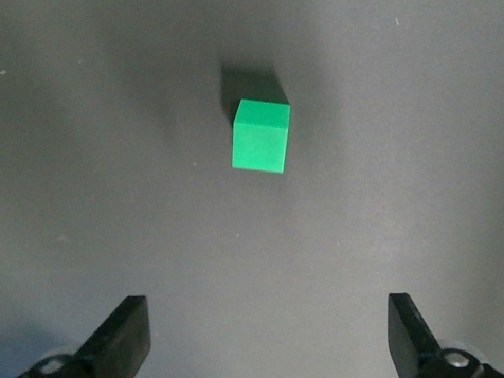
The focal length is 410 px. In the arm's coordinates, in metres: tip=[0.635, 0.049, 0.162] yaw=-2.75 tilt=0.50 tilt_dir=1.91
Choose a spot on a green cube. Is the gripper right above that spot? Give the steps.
Green cube: pixel (263, 122)
Where the gripper would land: (284, 152)
Error right in the picture: about -0.013 m
Error up in the picture: about 0.021 m
Picture right, in the arm's axes = (cos(yaw), sin(yaw)) = (cos(-2.75), sin(-2.75)) = (-0.924, -0.382)
Picture up, in the arm's axes = (-sin(yaw), cos(yaw)) = (0.382, -0.924)
Move = error right * picture right + error up * picture up = -0.013 * (-0.924, -0.382) + 0.021 * (0.382, -0.924) = (0.020, -0.014) m
New position = tip + move = (0.635, 0.049) + (0.020, -0.014) = (0.655, 0.035) m
Distance to move = sqrt(0.020^2 + (-0.014)^2) = 0.024 m
Lined up (within 0.02 m)? 0.024 >= 0.02, so no
